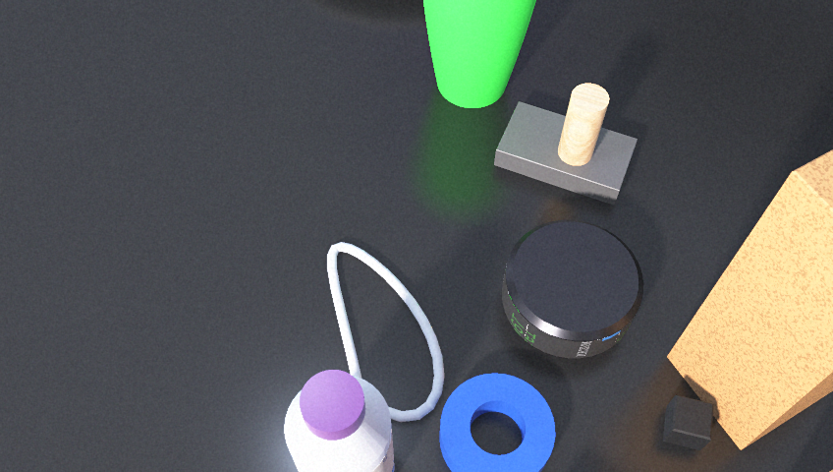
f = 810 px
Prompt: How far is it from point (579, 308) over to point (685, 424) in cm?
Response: 9 cm

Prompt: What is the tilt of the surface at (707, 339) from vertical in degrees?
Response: 0 deg

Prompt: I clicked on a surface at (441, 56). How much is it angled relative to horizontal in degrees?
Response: 82 deg

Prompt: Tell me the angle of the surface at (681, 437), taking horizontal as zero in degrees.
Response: 89 deg

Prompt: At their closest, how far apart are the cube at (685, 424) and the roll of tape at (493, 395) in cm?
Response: 7 cm

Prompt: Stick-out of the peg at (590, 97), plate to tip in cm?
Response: 6 cm

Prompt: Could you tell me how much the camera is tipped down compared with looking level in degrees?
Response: 59 deg

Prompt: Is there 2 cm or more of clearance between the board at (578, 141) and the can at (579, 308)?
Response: yes

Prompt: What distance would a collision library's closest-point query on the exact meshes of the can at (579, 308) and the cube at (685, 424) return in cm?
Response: 5 cm

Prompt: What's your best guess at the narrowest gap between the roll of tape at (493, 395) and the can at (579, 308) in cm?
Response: 3 cm

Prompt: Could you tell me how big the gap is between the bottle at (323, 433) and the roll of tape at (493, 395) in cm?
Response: 3 cm

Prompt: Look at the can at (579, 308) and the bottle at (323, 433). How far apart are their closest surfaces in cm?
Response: 11 cm

